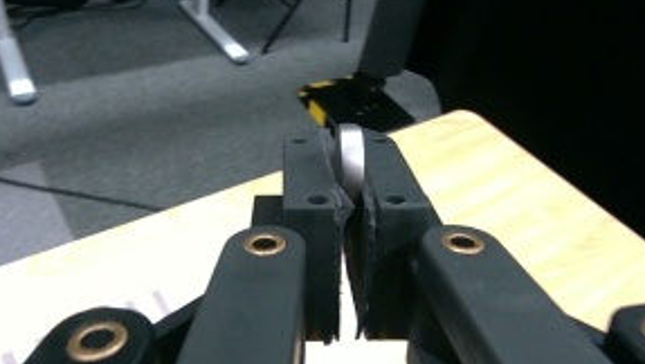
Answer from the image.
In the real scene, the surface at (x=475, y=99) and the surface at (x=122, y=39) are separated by 1.33 metres, point to point.
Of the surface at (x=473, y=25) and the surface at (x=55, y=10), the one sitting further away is the surface at (x=55, y=10).
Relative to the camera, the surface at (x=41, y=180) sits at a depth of 1.28 metres.
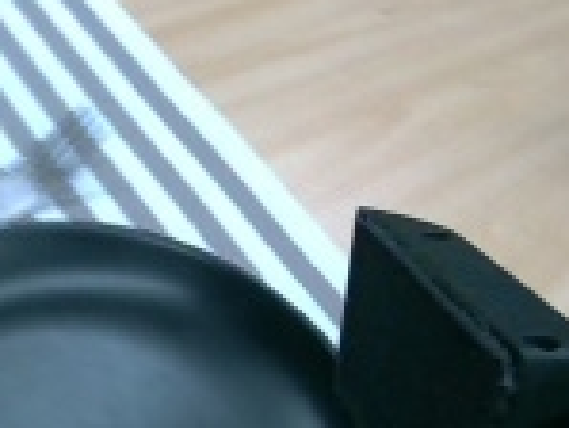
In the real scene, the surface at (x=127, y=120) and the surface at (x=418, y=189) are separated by 0.13 metres, point to point.
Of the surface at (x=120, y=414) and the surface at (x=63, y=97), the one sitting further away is the surface at (x=63, y=97).
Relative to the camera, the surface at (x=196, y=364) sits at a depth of 0.30 metres.
